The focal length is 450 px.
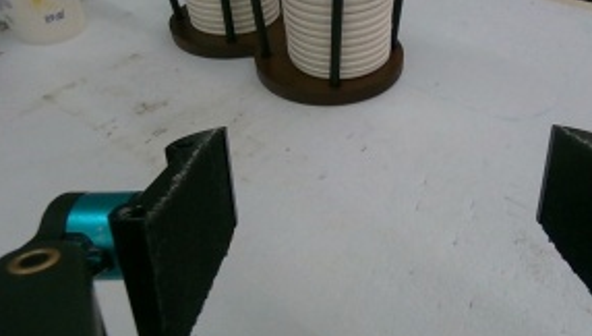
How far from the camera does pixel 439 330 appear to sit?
17.2 centimetres

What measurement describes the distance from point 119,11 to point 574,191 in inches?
16.91

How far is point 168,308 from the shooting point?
83mm

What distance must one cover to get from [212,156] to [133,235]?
0.034m

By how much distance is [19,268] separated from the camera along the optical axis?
74 mm

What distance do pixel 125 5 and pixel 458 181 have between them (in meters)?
0.358

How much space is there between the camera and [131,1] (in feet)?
1.467

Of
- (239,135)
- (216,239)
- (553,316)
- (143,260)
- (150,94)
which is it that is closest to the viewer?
(143,260)

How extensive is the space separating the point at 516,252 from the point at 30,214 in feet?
0.792

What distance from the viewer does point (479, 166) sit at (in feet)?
0.783

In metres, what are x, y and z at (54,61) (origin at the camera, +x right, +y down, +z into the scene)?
(-0.182, -0.081, 0.368)

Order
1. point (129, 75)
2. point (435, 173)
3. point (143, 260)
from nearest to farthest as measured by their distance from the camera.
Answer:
1. point (143, 260)
2. point (435, 173)
3. point (129, 75)

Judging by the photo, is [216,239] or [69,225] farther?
[216,239]

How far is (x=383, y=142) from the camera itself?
262 millimetres

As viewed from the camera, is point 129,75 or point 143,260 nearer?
point 143,260

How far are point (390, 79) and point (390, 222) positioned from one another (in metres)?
0.120

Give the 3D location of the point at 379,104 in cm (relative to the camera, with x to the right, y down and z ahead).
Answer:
(5.5, -4.1, 29.0)

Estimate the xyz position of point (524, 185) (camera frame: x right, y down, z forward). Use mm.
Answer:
(121, 9, 225)

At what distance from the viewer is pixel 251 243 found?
0.708ft

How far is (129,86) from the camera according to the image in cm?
33.2

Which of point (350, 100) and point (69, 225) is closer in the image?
point (69, 225)

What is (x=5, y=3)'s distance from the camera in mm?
370

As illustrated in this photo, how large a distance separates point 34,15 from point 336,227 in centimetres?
30.8
